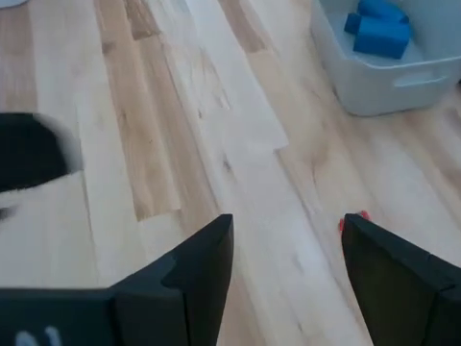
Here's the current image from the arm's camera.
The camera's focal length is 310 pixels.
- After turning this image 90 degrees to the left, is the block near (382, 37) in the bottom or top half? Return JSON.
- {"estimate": "top"}
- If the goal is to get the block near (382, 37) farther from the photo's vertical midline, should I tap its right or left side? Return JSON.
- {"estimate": "left"}
